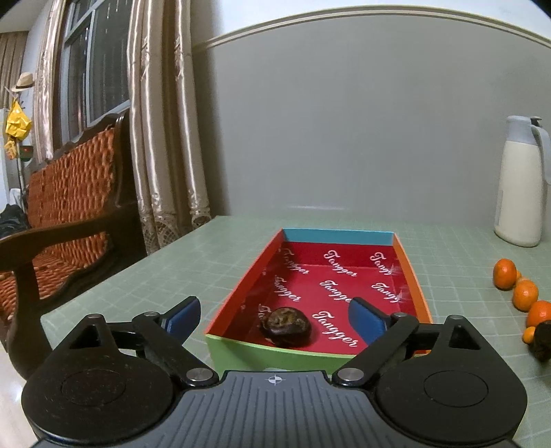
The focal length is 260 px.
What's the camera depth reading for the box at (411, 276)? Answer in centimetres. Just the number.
24.1
